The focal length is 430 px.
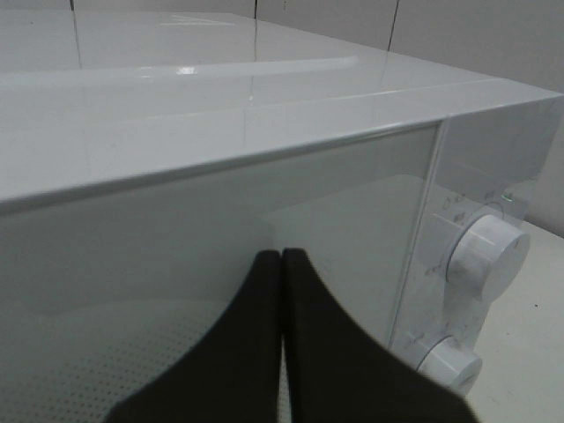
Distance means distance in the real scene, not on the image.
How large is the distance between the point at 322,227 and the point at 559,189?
54.6 cm

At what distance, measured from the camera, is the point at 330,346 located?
0.073 metres

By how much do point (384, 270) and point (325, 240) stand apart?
0.044 m

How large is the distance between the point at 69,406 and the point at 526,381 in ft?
1.224

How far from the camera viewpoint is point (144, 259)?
9.9 centimetres

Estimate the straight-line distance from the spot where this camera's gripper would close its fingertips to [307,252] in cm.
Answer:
2.1

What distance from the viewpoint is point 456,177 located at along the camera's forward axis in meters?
0.175

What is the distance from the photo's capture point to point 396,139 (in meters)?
0.140

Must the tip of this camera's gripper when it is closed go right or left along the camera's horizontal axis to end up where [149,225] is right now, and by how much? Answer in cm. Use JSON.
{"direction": "left", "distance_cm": 2.9}

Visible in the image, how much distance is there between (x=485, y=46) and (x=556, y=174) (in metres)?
0.188

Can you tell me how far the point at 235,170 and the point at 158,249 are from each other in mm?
26

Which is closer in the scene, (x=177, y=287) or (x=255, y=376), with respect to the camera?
(x=255, y=376)

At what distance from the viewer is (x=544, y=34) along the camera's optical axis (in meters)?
0.524

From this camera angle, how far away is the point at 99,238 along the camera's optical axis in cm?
9.1

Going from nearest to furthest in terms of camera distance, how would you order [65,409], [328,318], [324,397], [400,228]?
[324,397]
[328,318]
[65,409]
[400,228]

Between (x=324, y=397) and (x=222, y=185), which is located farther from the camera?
(x=222, y=185)

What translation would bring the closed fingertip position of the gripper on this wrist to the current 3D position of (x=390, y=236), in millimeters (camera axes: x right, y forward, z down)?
(41, 42, -15)

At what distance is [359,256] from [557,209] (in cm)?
52.8

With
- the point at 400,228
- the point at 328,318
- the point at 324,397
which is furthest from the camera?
the point at 400,228

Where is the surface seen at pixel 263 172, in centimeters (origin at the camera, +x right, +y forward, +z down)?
(-0.4, 11.1, -0.5)

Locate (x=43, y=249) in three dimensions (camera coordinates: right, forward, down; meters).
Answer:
(-0.046, 0.085, 0.011)

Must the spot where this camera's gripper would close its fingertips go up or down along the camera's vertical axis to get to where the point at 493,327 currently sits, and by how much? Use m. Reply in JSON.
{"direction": "down", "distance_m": 0.096}

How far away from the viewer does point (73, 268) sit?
90 millimetres

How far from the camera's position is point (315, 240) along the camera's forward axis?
13.5 centimetres

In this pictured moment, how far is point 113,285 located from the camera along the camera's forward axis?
0.097m

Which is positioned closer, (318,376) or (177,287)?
(318,376)

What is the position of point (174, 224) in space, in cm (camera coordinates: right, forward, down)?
(-2.4, 10.1, 0.7)
